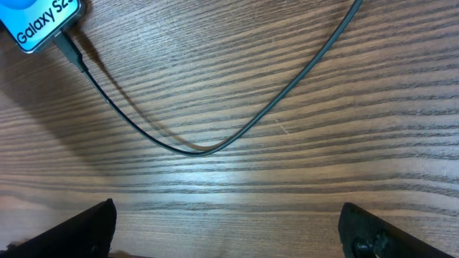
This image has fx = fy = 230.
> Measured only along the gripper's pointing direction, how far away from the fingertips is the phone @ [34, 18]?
about 13.7 centimeters
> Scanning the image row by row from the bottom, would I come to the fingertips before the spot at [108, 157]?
yes
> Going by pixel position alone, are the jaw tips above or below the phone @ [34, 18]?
below
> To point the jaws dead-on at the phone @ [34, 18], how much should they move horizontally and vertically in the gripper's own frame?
16.0 centimeters to the left, 7.5 centimeters up
